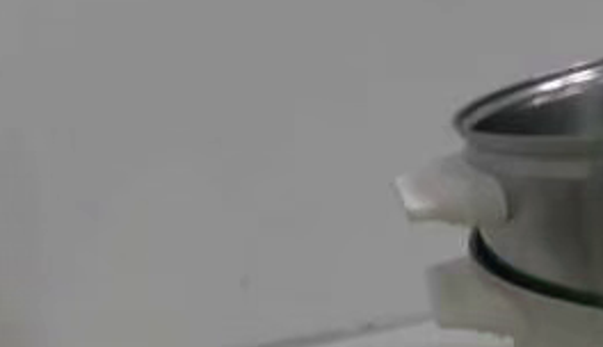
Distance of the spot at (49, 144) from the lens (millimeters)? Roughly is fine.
Looks like 693 millimeters.
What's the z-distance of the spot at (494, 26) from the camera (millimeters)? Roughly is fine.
That's 701 millimeters.
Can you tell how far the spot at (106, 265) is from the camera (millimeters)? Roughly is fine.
The camera is 716 millimeters from the spot at (106, 265).
